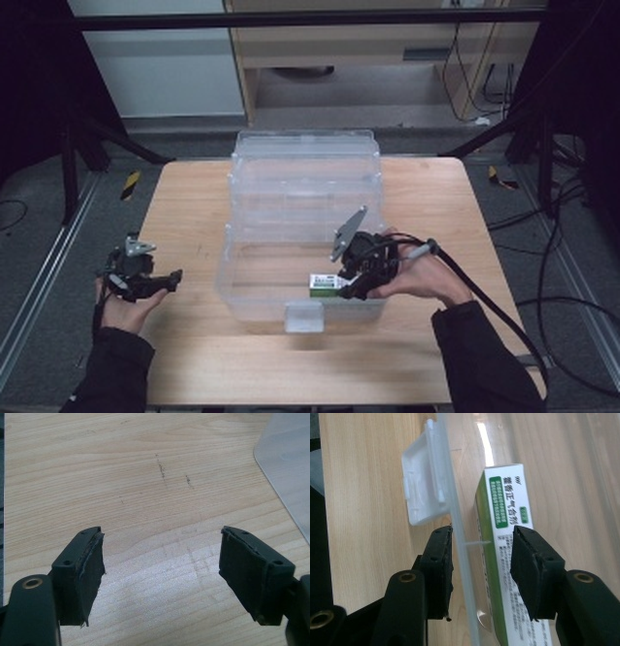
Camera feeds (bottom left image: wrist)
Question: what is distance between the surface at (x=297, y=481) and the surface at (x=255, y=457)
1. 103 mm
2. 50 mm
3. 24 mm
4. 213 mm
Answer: 2

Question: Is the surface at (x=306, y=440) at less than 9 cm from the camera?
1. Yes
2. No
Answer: 2

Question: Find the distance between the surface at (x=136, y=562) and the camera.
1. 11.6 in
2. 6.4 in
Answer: 2

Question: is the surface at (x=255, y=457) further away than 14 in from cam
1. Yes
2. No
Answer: 2

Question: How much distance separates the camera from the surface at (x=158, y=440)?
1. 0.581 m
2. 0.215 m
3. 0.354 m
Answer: 2

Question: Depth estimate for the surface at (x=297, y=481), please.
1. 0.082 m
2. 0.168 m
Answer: 2

